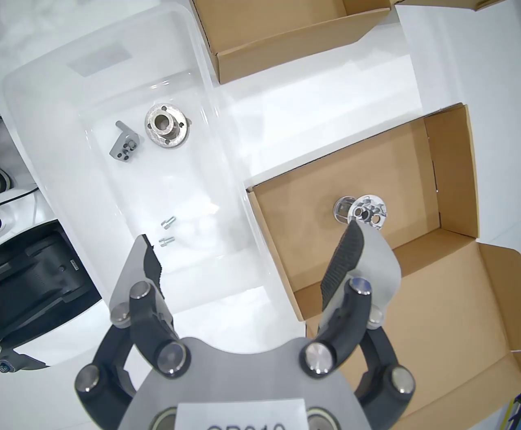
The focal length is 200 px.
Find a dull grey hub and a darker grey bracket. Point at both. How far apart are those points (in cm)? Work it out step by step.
Dull grey hub: pixel (167, 131), depth ≈ 25.5 cm
Darker grey bracket: pixel (124, 148), depth ≈ 26.0 cm
Offset across the image ≈ 6.4 cm
Depth offset = 26.0 - 25.5 = 0.5 cm
Total distance = √(offset across the image² + depth offset²) = √(6.4² + 0.5²) = 6.4 cm
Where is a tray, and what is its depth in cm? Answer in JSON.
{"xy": [49, 122], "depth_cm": 25.4}
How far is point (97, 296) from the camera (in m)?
0.604
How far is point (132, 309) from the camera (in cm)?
7.3
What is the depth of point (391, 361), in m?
0.068
